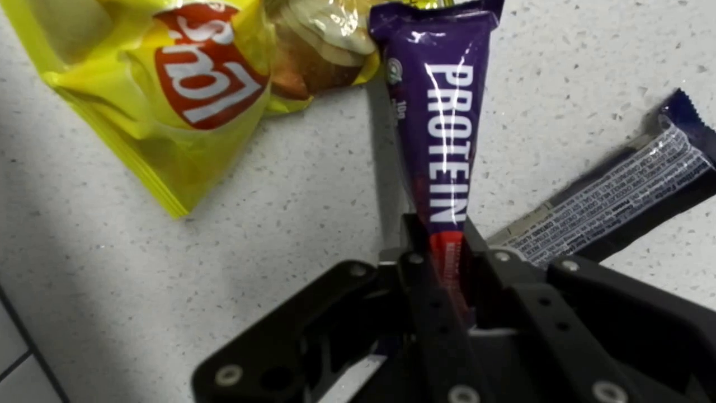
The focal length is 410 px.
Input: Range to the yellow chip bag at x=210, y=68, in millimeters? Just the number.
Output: 134
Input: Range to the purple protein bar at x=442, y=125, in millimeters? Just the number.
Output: 139
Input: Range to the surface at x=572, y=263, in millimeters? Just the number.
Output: 120
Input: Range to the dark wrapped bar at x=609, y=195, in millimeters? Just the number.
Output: 175
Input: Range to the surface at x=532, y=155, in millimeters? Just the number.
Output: 189
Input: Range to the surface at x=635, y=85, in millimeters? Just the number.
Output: 175
